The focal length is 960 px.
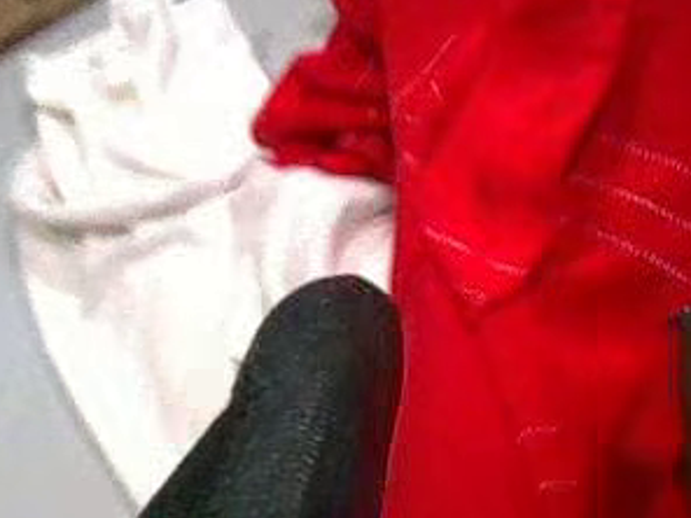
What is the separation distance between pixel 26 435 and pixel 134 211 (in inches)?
3.30

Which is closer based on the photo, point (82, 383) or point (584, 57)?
point (584, 57)

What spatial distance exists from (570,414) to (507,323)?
1.9 centimetres

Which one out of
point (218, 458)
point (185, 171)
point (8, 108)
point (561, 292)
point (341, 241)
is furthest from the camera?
point (8, 108)

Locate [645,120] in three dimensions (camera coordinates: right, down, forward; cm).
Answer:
(4.8, -2.2, 14.7)

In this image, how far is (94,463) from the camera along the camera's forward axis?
0.289 m

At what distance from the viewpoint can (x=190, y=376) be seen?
0.284 meters

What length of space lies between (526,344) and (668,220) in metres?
0.030

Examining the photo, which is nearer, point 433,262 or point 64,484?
point 433,262

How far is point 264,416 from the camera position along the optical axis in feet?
0.236

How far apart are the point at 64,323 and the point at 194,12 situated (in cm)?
18.3

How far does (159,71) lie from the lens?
0.430 meters

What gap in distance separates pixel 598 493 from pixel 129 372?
0.658ft

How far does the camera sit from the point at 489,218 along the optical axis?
0.527 ft

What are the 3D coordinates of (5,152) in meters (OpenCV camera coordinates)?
(-0.166, -0.052, 0.484)

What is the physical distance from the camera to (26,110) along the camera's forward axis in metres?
0.514

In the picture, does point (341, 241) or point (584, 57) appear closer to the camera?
point (584, 57)

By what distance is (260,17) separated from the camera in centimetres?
45.4

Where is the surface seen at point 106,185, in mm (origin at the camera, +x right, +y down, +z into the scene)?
(-92, -28, 377)

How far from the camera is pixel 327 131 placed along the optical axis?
0.314 meters

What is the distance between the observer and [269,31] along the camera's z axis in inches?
17.25

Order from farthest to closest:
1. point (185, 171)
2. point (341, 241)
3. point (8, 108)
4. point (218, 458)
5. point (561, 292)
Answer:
1. point (8, 108)
2. point (185, 171)
3. point (341, 241)
4. point (561, 292)
5. point (218, 458)

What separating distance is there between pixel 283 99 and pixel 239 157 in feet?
0.087
